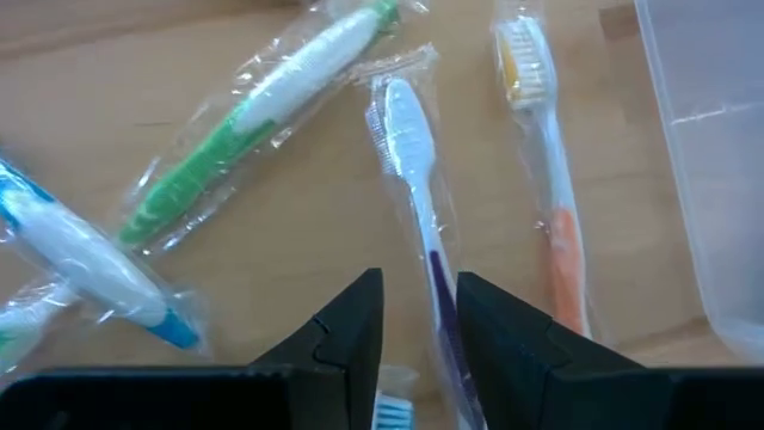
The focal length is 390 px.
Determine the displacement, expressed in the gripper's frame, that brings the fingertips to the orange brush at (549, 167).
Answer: Right by 5.2 cm; up by 2.3 cm; forward by 4.7 cm.
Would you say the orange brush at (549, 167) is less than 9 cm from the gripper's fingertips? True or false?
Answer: True.
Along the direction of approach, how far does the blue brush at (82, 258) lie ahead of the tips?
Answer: Around 1.9 cm.
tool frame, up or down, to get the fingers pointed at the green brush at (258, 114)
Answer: Up.
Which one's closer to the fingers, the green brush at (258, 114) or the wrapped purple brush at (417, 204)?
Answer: The wrapped purple brush.
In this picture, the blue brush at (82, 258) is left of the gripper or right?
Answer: Left.
